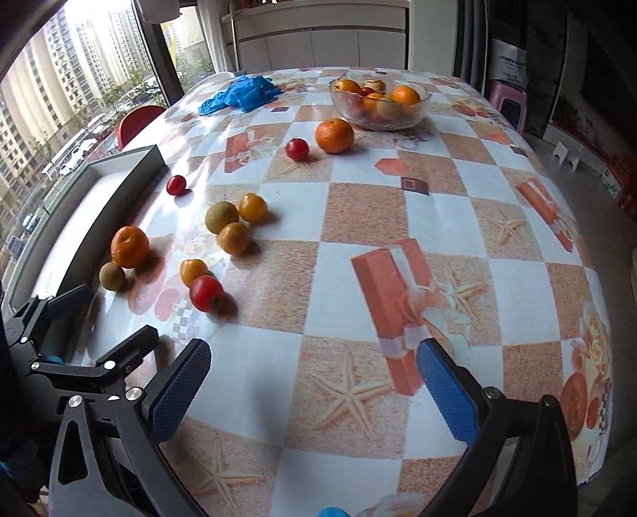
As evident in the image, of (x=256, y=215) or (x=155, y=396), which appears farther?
(x=256, y=215)

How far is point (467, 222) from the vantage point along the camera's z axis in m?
0.17

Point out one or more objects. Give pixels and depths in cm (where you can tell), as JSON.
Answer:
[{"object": "glass bowl", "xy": [380, 119]}, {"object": "table", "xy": [398, 223], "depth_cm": 17.1}]

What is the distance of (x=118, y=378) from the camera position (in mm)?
94

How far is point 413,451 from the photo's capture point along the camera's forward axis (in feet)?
0.31

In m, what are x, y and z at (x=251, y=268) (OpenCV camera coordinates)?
(-0.042, -0.002, 0.164)

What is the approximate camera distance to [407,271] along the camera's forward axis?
0.493 feet

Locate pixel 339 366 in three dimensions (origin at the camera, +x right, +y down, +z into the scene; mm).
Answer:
(15, 51, 125)

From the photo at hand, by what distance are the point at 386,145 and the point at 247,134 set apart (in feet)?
0.57

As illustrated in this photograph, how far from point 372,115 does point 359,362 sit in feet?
0.79

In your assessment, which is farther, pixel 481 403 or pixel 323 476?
pixel 323 476

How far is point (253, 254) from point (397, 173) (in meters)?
0.14

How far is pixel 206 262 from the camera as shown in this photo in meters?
0.17

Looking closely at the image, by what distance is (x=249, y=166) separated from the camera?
22.9 centimetres

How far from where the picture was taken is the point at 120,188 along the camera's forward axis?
0.632 ft

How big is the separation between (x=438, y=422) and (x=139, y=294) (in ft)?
0.74

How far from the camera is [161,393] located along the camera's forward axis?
2.56 inches

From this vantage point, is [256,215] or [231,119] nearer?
[256,215]
